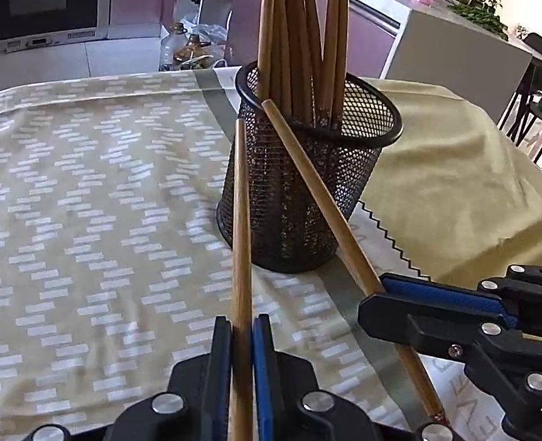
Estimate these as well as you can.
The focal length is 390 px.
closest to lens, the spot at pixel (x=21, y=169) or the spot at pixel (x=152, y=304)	the spot at pixel (x=152, y=304)
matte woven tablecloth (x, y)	(x=35, y=224)
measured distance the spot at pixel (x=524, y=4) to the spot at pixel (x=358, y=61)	510.6 centimeters
